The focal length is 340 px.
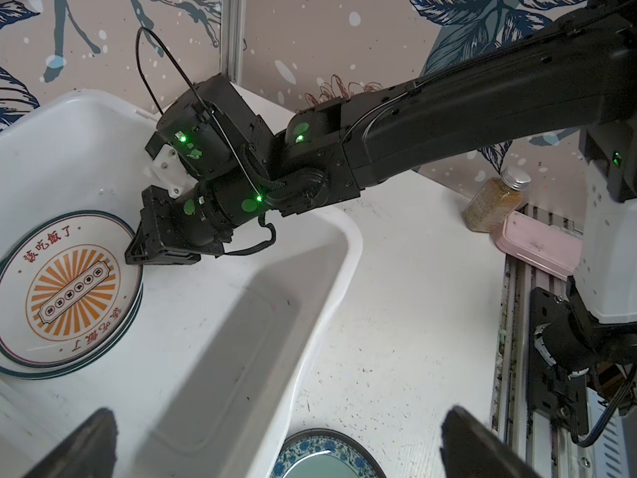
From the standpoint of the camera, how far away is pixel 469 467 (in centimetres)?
8.8

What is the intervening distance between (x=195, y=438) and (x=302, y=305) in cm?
19.5

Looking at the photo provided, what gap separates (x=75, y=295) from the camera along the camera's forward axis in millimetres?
384

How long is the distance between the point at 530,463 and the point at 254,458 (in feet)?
1.231

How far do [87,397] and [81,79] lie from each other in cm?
44.0

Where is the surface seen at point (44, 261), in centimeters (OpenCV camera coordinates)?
(-35.1, 2.7, 39.5)

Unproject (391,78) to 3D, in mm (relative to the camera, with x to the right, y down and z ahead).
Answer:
(139, -299, 692)

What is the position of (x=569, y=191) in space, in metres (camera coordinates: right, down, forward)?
(0.468, -0.086, 0.706)

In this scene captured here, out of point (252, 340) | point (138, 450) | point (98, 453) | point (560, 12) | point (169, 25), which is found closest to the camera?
point (98, 453)

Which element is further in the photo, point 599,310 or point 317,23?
point 317,23

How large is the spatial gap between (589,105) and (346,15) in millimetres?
540

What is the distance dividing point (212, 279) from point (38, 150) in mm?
268

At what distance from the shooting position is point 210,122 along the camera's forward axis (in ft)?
0.855

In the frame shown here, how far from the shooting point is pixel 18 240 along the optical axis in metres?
0.405

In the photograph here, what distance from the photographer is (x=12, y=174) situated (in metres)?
0.365

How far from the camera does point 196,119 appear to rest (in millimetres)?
258

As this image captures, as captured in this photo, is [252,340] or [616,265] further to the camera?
[252,340]

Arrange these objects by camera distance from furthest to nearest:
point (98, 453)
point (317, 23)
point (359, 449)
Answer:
point (317, 23), point (359, 449), point (98, 453)

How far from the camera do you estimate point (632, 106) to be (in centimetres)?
22.6

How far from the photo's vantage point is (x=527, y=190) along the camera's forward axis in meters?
0.738

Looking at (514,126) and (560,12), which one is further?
(560,12)

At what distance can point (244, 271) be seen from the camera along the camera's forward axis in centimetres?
48.6
